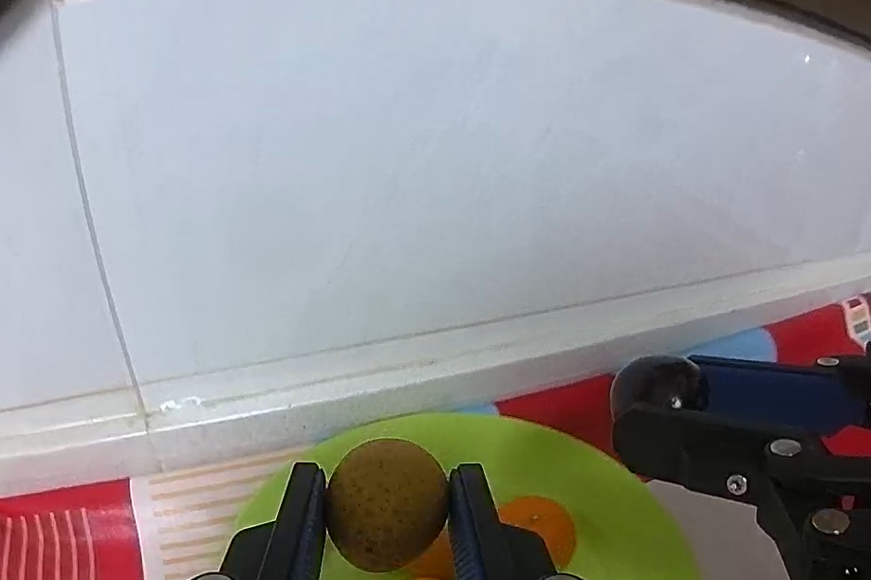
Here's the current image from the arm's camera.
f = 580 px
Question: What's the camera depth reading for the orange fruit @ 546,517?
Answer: 24.2 centimeters

